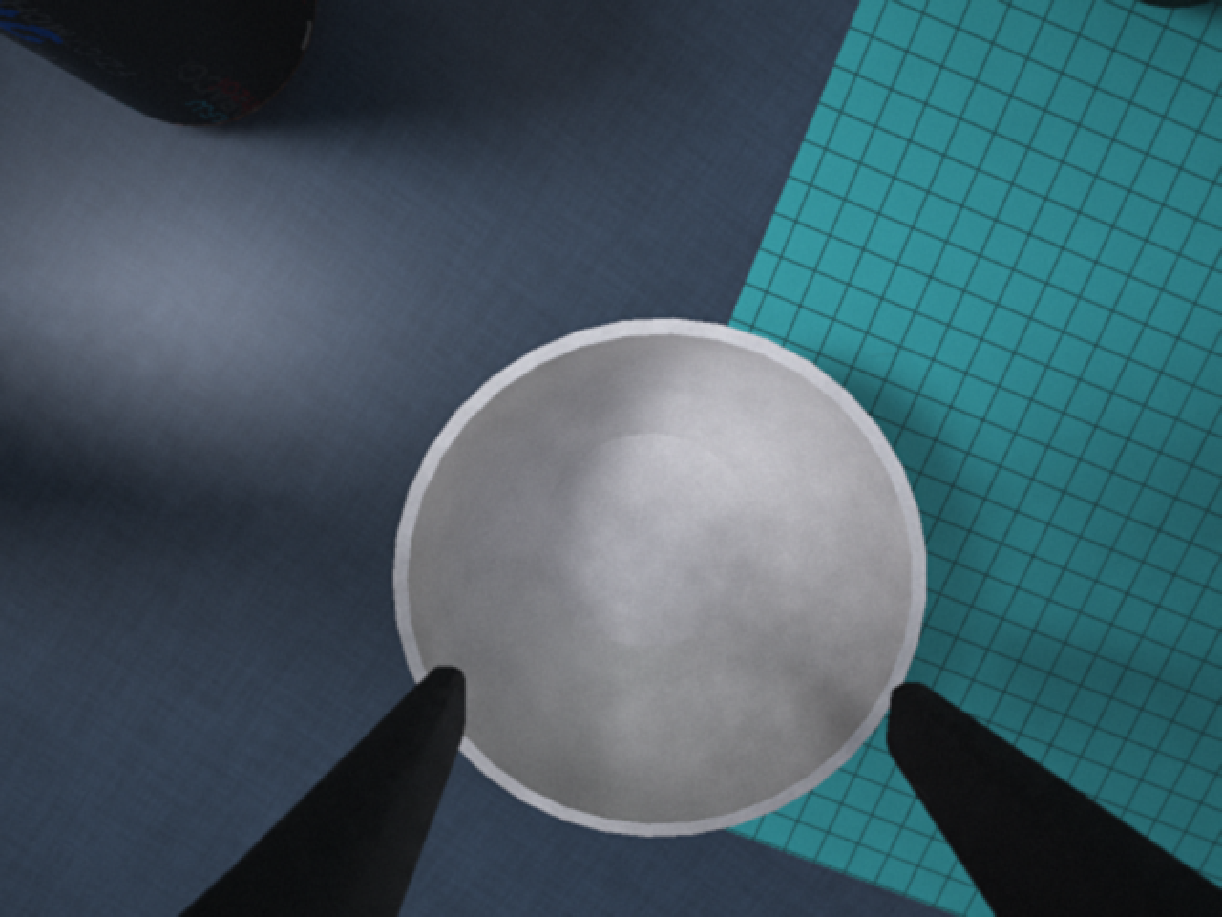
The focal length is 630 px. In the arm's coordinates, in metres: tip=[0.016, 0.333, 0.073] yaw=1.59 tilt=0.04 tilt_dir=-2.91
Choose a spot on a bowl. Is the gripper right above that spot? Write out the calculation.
Bowl: pixel (661, 575)
Going straight down, the gripper lands at: (653, 590)
Gap right in the picture ≈ 0.002 m
Gap up in the picture ≈ 0.005 m
Picture right, in the arm's axes = (cos(yaw), sin(yaw)) = (cos(1.59), sin(1.59)) = (-0.019, 1.000)
Picture up, in the arm's axes = (-sin(yaw), cos(yaw)) = (-1.000, -0.019)
Move = gap right · picture right + gap up · picture up = 0.002 · (-0.019, 1.000) + 0.005 · (-1.000, -0.019) = (-0.005, 0.002) m
Goal = tip + move = (0.016, 0.333) + (-0.005, 0.002) = (0.011, 0.335) m
Distance to move = √((-0.005)² + 0.002²) = 0.005 m
Lined up (within 0.02 m)? 0.005 < 0.02, so yes
